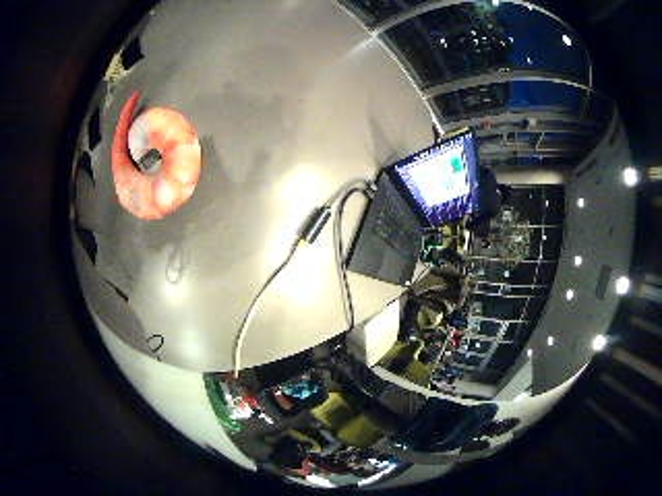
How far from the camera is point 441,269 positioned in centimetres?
112.1

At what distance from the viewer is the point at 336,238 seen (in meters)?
0.287

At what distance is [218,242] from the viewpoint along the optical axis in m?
0.149

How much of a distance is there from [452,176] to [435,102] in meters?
2.908

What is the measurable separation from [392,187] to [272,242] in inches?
12.20

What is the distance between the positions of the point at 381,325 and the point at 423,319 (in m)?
1.888

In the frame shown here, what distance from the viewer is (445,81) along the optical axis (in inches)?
63.82

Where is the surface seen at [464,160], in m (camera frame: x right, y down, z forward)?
(0.280, -0.116, 0.318)

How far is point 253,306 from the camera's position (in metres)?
0.168

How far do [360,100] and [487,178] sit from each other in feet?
3.933

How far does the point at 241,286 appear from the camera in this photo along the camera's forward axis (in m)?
0.164

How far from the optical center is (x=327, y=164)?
0.272 meters

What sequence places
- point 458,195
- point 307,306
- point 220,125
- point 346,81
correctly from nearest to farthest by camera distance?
point 220,125 < point 307,306 < point 346,81 < point 458,195

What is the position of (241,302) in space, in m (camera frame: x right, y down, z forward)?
(-0.150, 0.130, 0.161)

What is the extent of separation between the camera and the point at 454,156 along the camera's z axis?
1.025 ft

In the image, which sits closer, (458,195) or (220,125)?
(220,125)

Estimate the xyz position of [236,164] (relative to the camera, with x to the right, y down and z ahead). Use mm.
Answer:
(-146, -55, 166)

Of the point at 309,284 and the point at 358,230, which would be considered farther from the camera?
the point at 358,230

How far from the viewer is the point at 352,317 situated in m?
0.295

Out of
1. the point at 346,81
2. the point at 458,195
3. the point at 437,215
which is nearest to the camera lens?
the point at 346,81

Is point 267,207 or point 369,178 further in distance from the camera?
point 369,178

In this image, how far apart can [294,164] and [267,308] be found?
0.737ft

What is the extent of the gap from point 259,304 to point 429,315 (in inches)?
122.21
